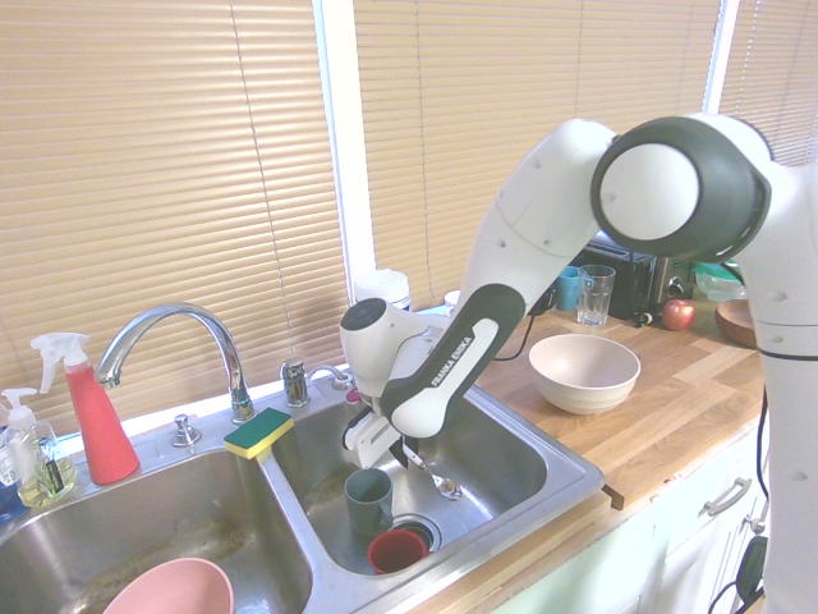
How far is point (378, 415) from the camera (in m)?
0.775
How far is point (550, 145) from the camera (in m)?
0.468
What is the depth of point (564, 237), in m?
0.491
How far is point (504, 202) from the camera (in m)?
0.510
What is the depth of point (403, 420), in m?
0.626
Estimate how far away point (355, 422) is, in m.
0.760
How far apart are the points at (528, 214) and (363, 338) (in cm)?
29.4
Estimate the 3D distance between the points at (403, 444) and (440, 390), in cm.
30.3
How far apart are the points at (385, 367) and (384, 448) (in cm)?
17.3
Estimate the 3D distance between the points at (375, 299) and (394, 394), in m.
0.156
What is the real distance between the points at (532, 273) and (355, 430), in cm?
38.7
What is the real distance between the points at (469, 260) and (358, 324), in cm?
19.7
